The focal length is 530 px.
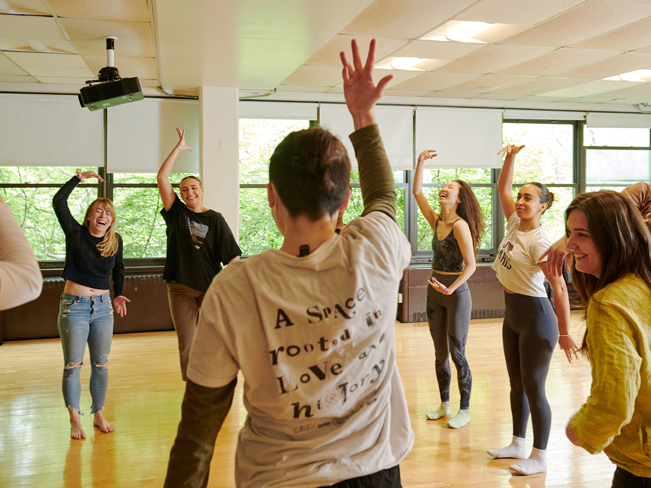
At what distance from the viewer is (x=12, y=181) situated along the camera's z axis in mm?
6149

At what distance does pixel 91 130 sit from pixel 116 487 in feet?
15.4

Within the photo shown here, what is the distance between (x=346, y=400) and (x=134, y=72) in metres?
5.44

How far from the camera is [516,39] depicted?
178 inches

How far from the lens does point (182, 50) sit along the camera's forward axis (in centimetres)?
445

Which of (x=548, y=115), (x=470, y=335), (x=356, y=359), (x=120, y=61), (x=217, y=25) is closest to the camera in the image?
(x=356, y=359)

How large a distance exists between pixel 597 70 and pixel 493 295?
9.65 feet

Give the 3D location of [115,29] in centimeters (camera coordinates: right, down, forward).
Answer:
(-165, -169, 418)

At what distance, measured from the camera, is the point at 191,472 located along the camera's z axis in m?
0.96

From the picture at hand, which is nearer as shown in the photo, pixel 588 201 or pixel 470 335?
pixel 588 201

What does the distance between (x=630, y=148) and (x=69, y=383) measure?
806cm

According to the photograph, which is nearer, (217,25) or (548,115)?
(217,25)

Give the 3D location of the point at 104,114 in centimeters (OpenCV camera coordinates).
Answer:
(-258, -151, 622)

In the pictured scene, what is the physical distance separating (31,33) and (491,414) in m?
4.59

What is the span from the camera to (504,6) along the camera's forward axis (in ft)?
12.1

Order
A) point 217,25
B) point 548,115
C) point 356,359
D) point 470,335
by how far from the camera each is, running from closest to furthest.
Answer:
point 356,359 → point 217,25 → point 470,335 → point 548,115

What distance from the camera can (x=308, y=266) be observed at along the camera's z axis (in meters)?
0.94

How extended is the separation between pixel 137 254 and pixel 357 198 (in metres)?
2.97

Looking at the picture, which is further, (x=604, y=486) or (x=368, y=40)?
(x=368, y=40)

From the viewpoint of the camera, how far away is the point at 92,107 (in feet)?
14.7

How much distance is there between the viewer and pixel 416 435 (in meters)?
3.27

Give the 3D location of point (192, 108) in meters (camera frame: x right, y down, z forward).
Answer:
(-1.61, -1.65, 6.45)

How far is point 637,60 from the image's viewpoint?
521 cm
